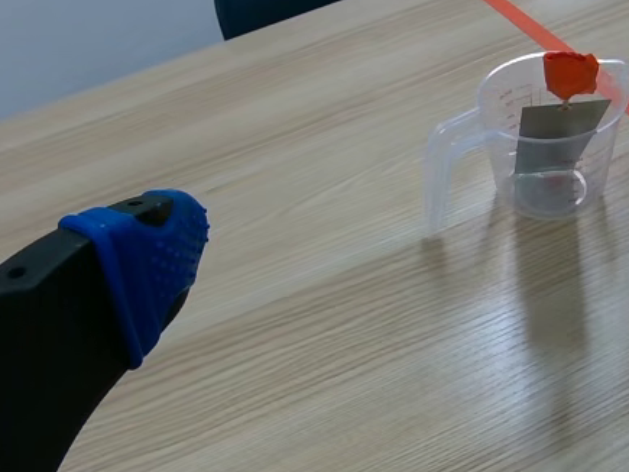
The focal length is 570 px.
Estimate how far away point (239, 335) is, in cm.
37.0
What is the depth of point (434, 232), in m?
0.401
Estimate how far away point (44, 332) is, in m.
0.074
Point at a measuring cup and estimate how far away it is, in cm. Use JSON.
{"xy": [570, 180], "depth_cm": 35.1}
